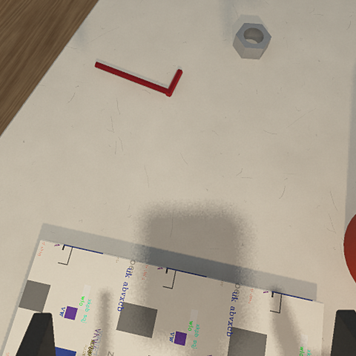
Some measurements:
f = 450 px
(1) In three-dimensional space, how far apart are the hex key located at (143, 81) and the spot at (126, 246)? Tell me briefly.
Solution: Close to 0.132 metres.
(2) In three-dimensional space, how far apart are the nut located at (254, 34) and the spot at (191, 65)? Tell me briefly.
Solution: Close to 0.061 metres.
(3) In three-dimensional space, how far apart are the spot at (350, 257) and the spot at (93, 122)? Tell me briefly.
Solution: Close to 0.206 metres.
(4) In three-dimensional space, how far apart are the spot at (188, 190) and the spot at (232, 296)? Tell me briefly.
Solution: Close to 0.082 metres.
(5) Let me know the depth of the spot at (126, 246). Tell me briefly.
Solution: Approximately 0.302 metres.
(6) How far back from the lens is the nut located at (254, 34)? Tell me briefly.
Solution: Looks like 0.377 metres.
